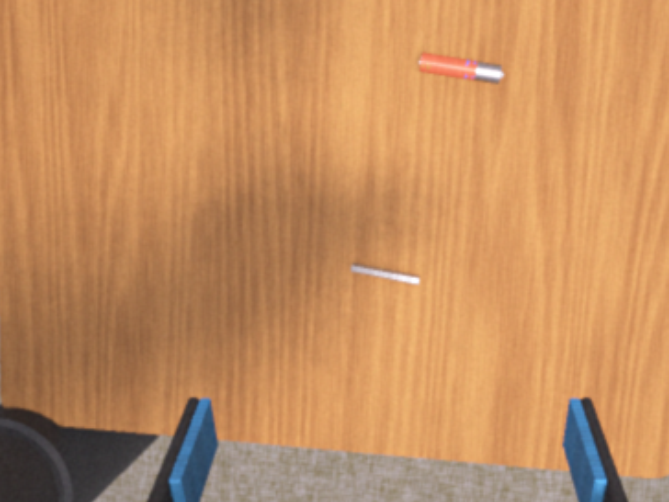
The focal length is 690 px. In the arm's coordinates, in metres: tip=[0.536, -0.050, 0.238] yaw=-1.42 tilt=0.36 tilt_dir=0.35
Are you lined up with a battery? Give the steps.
Battery: at (460, 68)
Where the gripper would land: (429, 251)
Offset right in the image: about 0.016 m
Offset up in the image: about 0.102 m
Image right, in the arm's axes = (cos(yaw), sin(yaw)) = (cos(-1.42), sin(-1.42)) = (0.150, -0.989)
Image up, in the arm's axes = (-sin(yaw), cos(yaw)) = (0.989, 0.150)
Move = offset right * image right + offset up * image up = 0.016 * (0.150, -0.989) + 0.102 * (0.989, 0.150) = (0.103, -0.001) m
Target = tip + move = (0.536, -0.050) + (0.103, -0.001) = (0.639, -0.051) m
Distance to move = sqrt(0.103^2 + (-0.001)^2) = 0.103 m
Lined up (within 0.02 m)? 0.103 >= 0.02, so no
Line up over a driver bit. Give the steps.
Driver bit: at (385, 274)
Where the gripper would land: (429, 251)
Offset right in the image: about -0.025 m
Offset up in the image: about -0.013 m
Image right, in the arm's axes = (cos(yaw), sin(yaw)) = (cos(-1.42), sin(-1.42)) = (0.150, -0.989)
Image up, in the arm's axes = (-sin(yaw), cos(yaw)) = (0.989, 0.150)
Move = offset right * image right + offset up * image up = -0.025 * (0.150, -0.989) + (-0.013) * (0.989, 0.150) = (-0.017, 0.023) m
Target = tip + move = (0.536, -0.050) + (-0.017, 0.023) = (0.519, -0.027) m
Distance to move = sqrt((-0.017)^2 + 0.023^2) = 0.029 m
Lined up before moving (within 0.02 m)? 0.029 >= 0.02, so no
